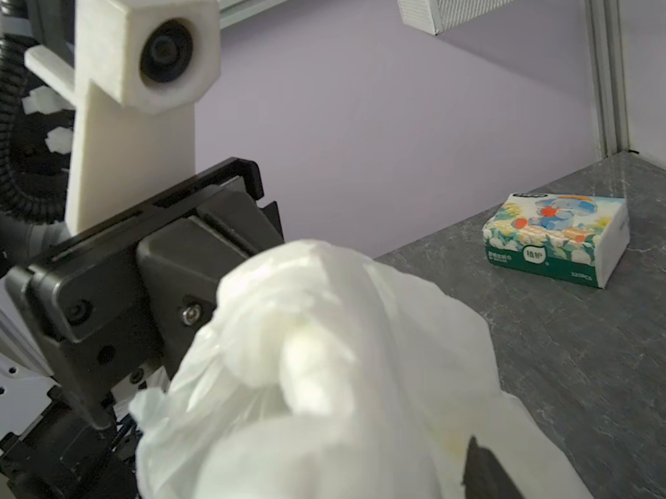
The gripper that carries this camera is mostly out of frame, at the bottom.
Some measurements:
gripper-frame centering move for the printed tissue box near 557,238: right 21.4 cm, then down 14.2 cm
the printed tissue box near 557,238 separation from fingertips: 44.1 cm
